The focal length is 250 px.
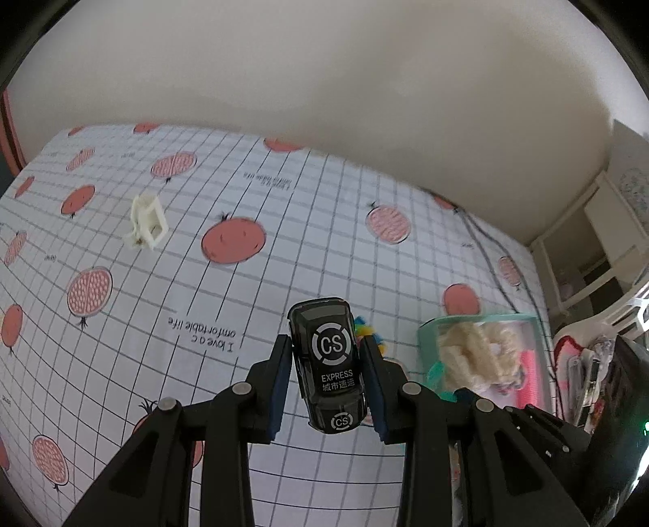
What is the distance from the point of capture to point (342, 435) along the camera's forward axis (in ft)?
0.616

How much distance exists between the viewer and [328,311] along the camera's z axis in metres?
0.112

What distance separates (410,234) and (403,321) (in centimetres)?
13.0

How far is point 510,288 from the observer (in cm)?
33.4

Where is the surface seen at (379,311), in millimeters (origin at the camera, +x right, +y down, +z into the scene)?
(60, 34, 256)

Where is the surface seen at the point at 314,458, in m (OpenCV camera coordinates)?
(-0.006, 0.152, 0.173)

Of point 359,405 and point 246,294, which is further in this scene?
point 246,294

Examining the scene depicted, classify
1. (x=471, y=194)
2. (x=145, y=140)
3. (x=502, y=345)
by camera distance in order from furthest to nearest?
(x=471, y=194) > (x=145, y=140) > (x=502, y=345)

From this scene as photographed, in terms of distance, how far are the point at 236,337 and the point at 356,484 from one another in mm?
175

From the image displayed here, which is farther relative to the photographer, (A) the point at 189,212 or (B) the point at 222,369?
(A) the point at 189,212

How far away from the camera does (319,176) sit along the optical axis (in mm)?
338

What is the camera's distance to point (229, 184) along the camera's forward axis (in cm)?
29.3

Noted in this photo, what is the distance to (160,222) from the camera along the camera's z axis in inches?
8.75

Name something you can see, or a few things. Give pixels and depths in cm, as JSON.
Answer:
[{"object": "black toy car", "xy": [329, 365], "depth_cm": 10.4}]

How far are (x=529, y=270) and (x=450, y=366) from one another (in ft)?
1.200

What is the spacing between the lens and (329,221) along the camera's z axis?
0.299m

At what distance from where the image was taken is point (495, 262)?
1.161ft

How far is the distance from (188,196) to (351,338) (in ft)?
0.900
